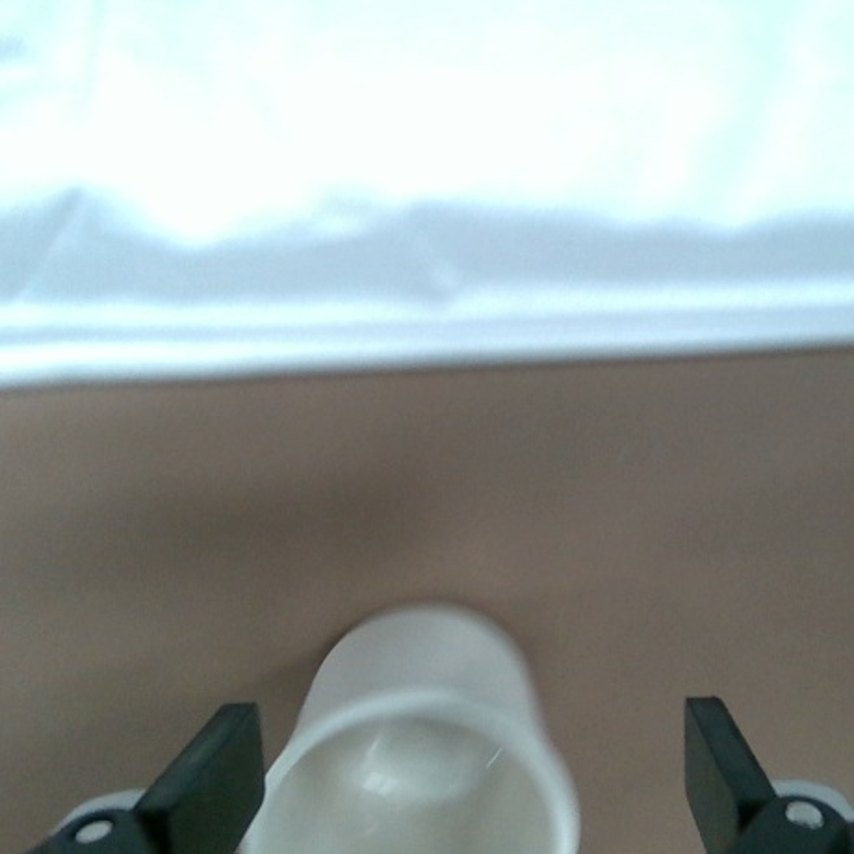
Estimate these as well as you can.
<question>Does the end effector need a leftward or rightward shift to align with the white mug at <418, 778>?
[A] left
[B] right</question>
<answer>A</answer>
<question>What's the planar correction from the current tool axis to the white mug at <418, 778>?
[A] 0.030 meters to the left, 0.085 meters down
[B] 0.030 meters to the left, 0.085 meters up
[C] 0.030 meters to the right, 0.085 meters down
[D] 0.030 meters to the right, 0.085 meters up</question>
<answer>A</answer>
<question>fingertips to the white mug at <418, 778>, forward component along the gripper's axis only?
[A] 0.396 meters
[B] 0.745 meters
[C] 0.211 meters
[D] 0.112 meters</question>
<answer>D</answer>
